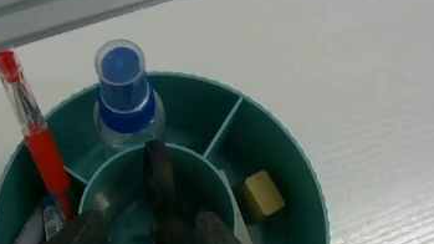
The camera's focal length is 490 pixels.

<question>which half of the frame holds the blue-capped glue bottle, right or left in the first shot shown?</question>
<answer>left</answer>
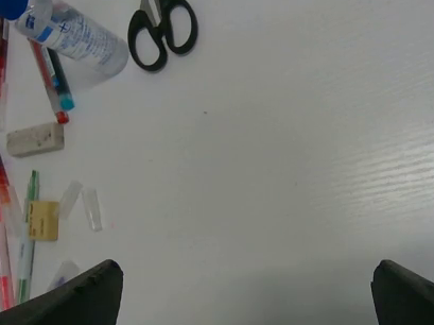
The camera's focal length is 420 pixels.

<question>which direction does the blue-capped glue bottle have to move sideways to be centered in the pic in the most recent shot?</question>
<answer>right</answer>
